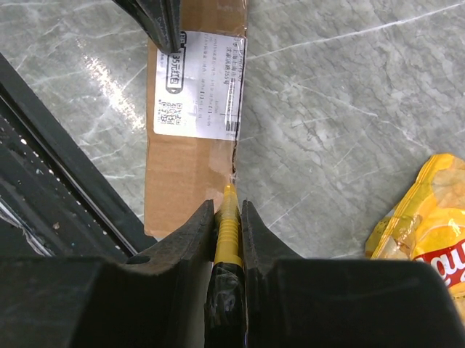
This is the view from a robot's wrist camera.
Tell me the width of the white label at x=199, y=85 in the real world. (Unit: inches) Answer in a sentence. In reality, the white label at x=199, y=85 is 2.5 inches wide.
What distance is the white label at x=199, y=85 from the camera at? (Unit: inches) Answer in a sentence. Seen from the camera, the white label at x=199, y=85 lies at a depth of 8.2 inches.
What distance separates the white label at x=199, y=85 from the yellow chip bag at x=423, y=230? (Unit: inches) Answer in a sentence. Measured point to point, the white label at x=199, y=85 and the yellow chip bag at x=423, y=230 are 10.2 inches apart.
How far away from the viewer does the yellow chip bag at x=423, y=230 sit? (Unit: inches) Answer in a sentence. Along the camera's viewing axis, the yellow chip bag at x=423, y=230 is 11.2 inches out.
